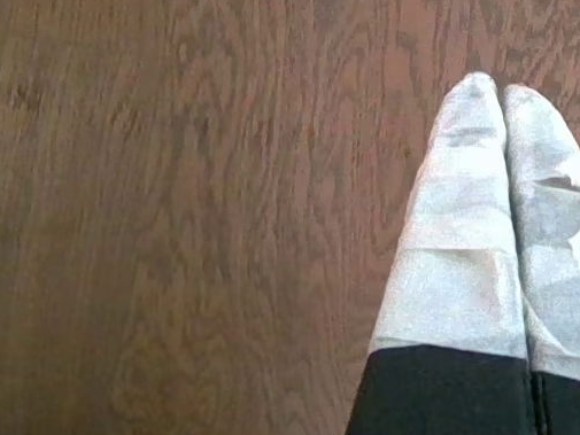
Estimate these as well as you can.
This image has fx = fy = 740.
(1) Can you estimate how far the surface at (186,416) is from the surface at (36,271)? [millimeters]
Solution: The distance is about 162mm.
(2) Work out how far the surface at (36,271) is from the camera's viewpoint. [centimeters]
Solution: I'd estimate 61.9cm.
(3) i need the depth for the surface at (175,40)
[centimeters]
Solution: Its depth is about 58.3cm.
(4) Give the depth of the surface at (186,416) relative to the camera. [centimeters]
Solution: That's 61.5cm.
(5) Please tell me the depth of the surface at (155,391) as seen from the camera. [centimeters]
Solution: 61.6cm.
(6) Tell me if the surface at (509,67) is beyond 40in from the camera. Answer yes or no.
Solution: No
